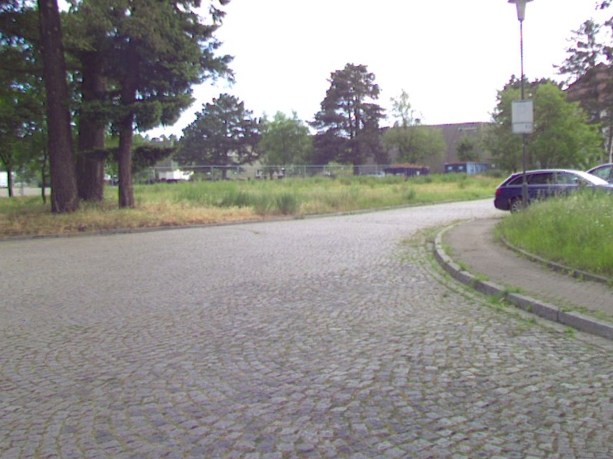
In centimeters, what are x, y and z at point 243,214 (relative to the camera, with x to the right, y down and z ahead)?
(-210, -51, 2382)

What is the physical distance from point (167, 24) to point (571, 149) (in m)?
64.2

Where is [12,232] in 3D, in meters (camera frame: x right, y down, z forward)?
(-7.99, 0.07, 19.65)

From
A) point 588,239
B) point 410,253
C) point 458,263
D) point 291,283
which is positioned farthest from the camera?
point 410,253

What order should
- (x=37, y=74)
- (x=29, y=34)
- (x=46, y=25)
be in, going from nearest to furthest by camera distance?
(x=46, y=25) < (x=29, y=34) < (x=37, y=74)

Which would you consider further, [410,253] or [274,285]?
[410,253]

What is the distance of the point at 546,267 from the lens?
35.9 feet

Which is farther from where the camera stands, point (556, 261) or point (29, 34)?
point (29, 34)

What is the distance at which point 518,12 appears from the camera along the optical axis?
16580mm

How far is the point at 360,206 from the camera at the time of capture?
95.8 ft

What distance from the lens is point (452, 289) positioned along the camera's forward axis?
32.7 ft

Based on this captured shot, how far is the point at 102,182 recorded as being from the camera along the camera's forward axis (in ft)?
81.4

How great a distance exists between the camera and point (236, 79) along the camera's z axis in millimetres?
30313

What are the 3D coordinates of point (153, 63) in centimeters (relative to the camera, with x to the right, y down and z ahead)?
(-474, -499, 2186)

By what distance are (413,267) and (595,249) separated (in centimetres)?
300

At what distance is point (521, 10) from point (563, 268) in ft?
27.0

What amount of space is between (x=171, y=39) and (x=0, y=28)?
6231 millimetres

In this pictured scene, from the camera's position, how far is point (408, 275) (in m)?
11.3

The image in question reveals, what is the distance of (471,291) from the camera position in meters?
9.93

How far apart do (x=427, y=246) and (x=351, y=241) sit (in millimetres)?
1857

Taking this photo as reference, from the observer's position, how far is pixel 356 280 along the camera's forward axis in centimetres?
1081

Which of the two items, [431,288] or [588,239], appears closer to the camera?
[431,288]

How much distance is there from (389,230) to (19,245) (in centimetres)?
981
